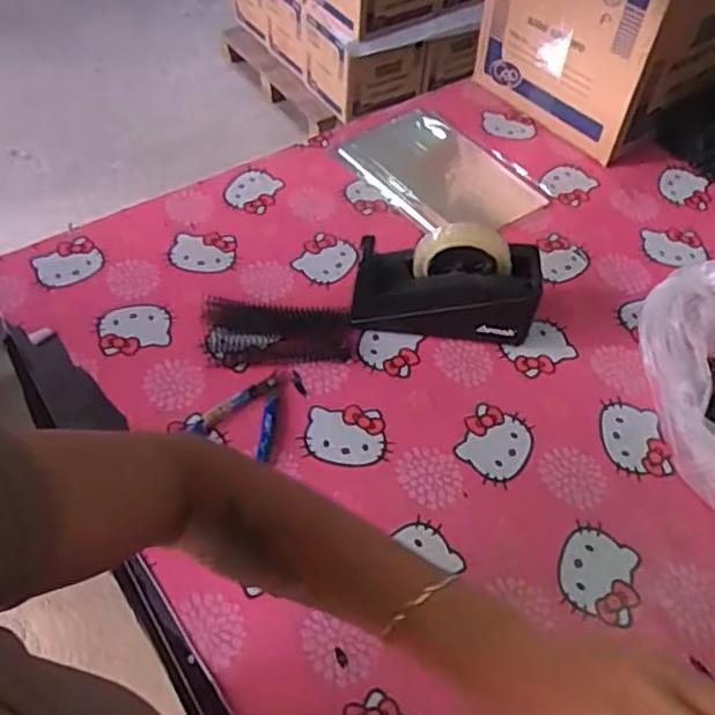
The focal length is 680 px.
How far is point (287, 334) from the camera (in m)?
0.780
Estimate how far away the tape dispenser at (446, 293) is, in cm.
75.0
